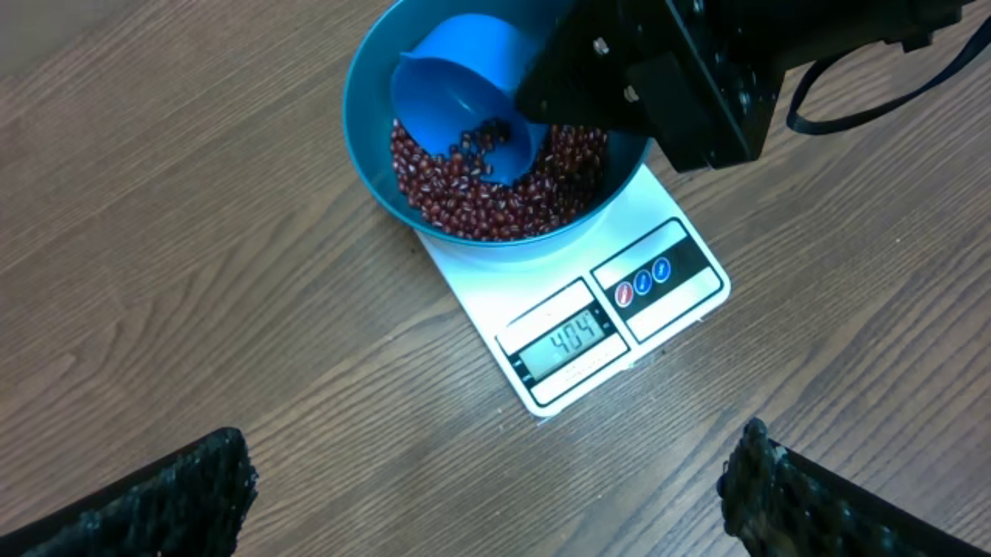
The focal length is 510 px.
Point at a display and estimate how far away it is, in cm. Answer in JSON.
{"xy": [569, 339], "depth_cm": 31.6}
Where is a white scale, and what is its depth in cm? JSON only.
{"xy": [576, 299], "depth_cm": 32.0}
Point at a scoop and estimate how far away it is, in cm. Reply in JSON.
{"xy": [462, 62], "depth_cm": 23.8}
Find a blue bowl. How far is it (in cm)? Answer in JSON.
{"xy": [366, 136], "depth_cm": 28.0}
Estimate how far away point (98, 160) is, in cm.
39.4
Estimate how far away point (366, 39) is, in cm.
26.9
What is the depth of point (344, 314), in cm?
34.8
